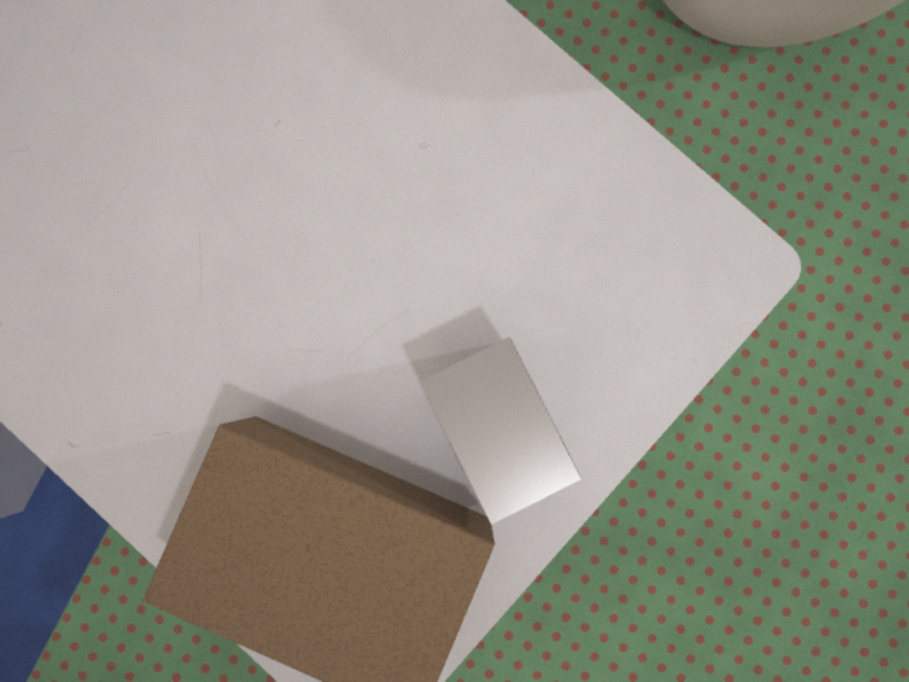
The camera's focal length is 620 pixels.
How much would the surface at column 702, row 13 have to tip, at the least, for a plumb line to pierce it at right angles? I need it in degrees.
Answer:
75
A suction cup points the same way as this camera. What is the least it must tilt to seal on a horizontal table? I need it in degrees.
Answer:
3
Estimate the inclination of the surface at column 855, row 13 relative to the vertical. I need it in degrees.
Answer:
4
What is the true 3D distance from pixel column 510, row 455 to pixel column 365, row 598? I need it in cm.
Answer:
9
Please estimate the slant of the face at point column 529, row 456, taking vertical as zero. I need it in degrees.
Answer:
90
